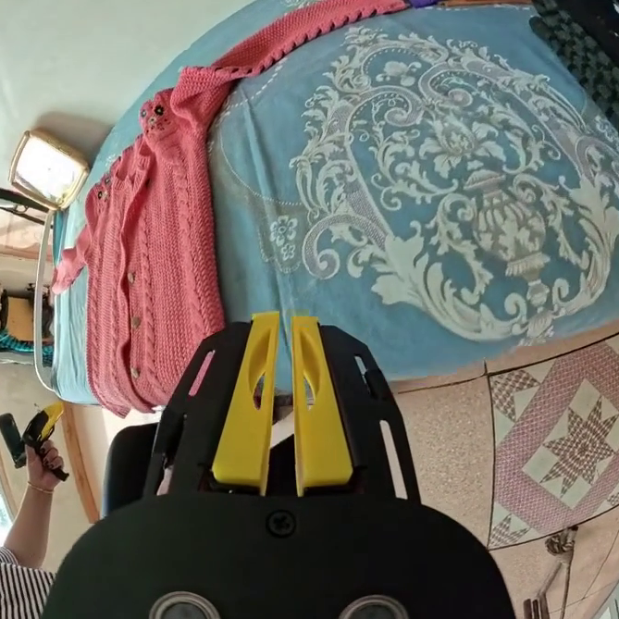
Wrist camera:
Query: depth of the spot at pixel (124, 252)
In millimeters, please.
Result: 423 mm from the camera.
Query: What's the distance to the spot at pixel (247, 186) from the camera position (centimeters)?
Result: Depth: 31.7 cm.
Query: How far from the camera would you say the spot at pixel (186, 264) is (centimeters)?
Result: It's about 33.1 cm away.
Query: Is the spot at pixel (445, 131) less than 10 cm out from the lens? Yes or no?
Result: No.
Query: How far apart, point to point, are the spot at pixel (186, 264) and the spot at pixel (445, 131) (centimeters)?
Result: ~35.4 cm
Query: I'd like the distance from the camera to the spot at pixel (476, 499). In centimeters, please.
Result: I'd say 56.4 cm.
